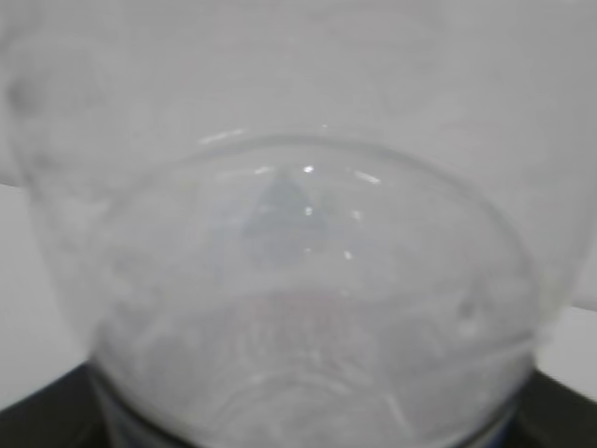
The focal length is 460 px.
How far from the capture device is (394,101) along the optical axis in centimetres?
41.0

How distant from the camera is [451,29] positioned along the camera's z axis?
1.215 feet

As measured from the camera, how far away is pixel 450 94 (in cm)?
39.9

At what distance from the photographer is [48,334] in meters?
0.350

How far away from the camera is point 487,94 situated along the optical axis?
0.394 meters

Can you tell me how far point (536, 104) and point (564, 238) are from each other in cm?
14.2

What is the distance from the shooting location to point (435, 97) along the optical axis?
0.402 m

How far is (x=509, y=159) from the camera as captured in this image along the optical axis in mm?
422

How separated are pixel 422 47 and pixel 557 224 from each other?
21.8 cm

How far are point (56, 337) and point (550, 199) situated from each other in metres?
0.437

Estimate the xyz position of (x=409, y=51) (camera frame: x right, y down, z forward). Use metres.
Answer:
(0.093, -0.145, 0.385)

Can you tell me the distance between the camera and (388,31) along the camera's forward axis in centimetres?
37.9

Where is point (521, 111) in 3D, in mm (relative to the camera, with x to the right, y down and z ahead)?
(191, -97, 397)

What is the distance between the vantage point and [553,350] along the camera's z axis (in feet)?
1.303

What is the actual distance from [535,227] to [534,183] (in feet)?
0.160

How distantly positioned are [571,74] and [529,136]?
5.8 centimetres

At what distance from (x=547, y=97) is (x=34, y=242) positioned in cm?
47.4

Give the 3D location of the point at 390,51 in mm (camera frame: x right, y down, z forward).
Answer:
(78, -146, 388)
